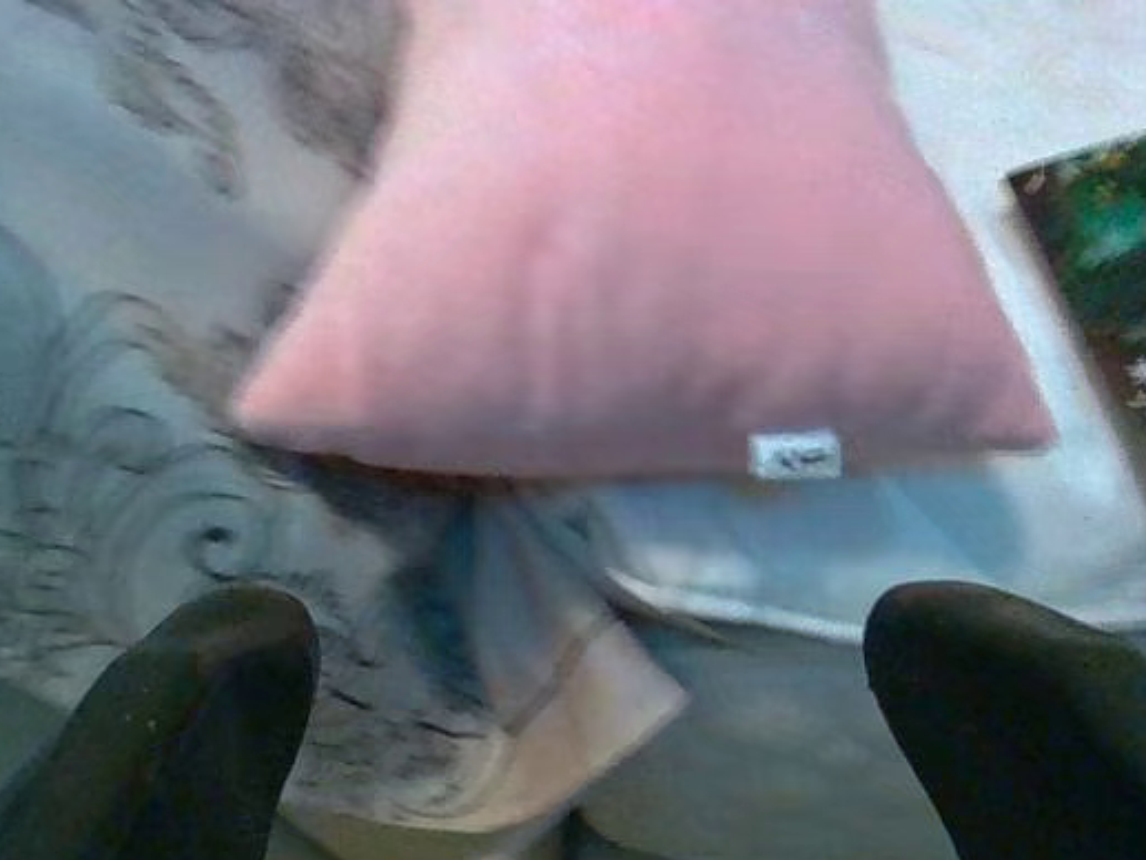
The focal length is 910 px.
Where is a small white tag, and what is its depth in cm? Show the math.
Position in the image: (792, 457)
Endpoints: (749, 458), (840, 454)
Size in the image = sqrt((840 - 749)**2 + (458 - 454)**2) = 91 px
Physical size ~ 3.4 cm
Depth = focal length * physical size / size in the image = 910 * 3.4 / 91 = 34.0 cm
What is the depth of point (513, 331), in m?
0.332
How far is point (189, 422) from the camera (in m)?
0.313
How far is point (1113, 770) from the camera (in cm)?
6.6
